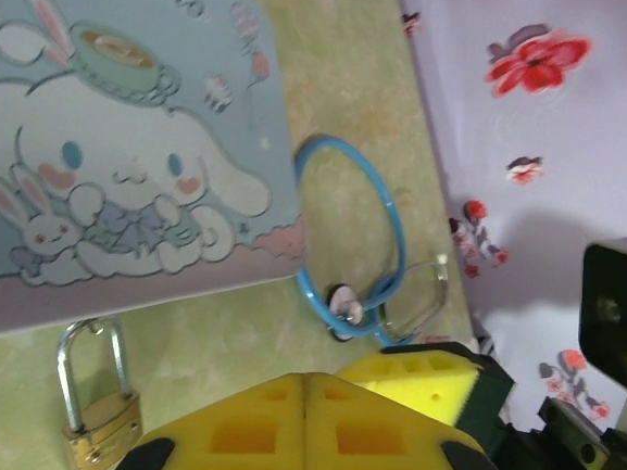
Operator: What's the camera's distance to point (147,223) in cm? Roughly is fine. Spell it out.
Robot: thirteen centimetres
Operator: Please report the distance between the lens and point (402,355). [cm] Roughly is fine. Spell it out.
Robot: eighteen centimetres
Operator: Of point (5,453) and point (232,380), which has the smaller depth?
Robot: point (5,453)
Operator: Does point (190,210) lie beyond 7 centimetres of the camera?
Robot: yep
